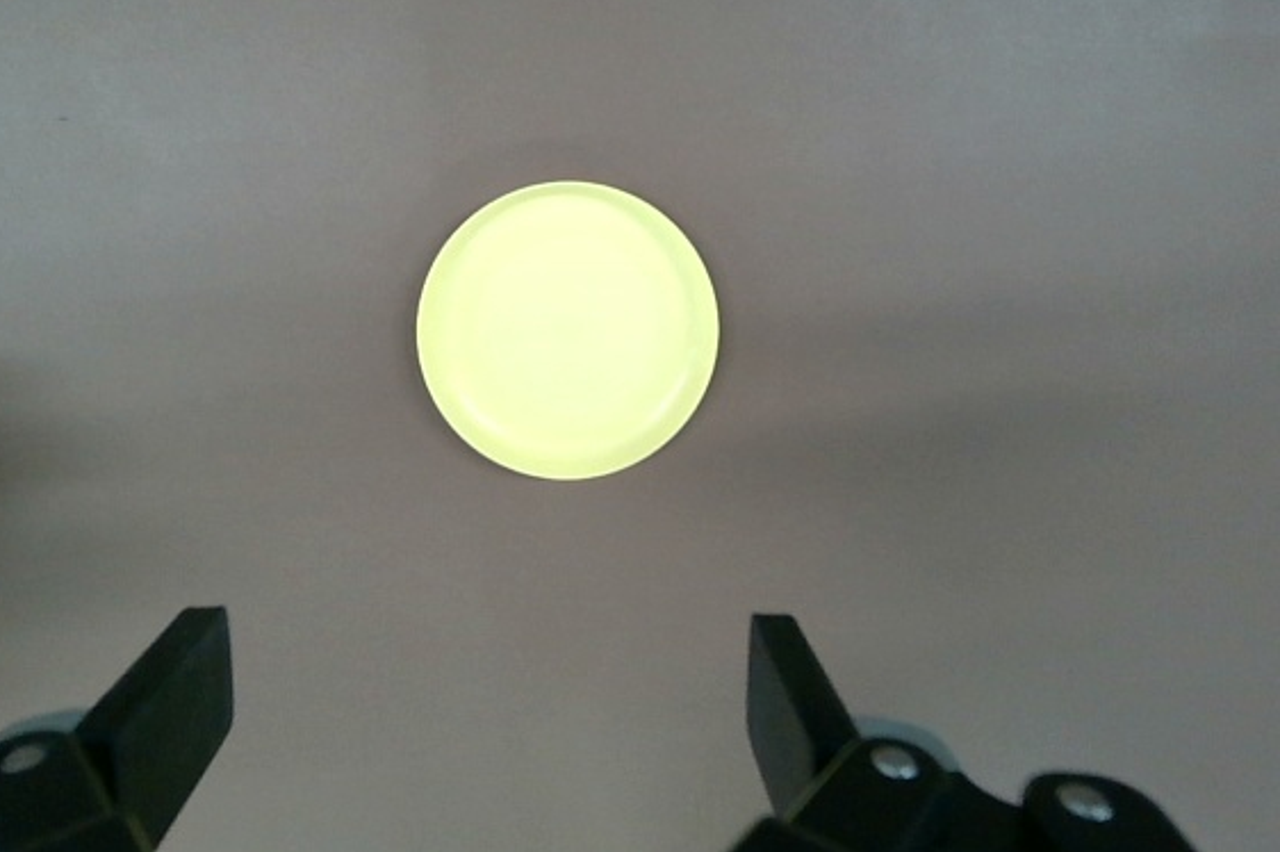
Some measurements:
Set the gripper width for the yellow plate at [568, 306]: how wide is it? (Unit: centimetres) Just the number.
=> 18.5
